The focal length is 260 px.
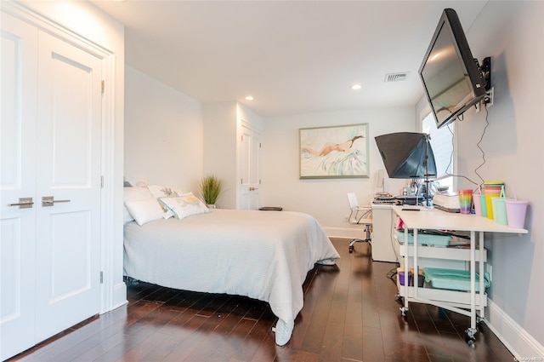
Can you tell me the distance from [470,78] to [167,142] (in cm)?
358

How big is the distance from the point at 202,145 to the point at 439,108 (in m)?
3.61

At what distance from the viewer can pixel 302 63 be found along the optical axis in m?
3.07

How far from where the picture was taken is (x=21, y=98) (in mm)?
1662

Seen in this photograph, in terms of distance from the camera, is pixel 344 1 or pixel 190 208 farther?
pixel 190 208

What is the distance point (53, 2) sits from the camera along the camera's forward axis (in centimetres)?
181

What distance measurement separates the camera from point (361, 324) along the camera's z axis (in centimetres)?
196

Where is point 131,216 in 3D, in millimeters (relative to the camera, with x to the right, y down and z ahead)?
(-1428, 362, 2652)

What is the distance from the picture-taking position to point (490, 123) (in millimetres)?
1952

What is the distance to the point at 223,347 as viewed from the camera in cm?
169

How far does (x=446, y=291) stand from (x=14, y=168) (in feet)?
9.98

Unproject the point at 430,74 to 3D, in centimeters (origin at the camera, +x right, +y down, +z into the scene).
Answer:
(135, -90, 222)

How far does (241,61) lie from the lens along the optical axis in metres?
3.04

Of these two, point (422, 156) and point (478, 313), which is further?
point (422, 156)

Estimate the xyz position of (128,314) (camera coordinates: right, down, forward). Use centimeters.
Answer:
(-116, 108, 212)

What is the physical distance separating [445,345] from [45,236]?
9.07 ft

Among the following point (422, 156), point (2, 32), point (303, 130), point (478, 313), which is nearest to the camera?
point (2, 32)

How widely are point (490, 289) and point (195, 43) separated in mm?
3332

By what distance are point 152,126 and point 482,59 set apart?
365cm

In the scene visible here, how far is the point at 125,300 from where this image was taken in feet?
7.63

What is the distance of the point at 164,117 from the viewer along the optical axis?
12.5 ft

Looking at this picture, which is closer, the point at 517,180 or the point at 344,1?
the point at 517,180

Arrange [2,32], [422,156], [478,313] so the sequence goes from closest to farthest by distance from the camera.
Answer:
[2,32] → [478,313] → [422,156]
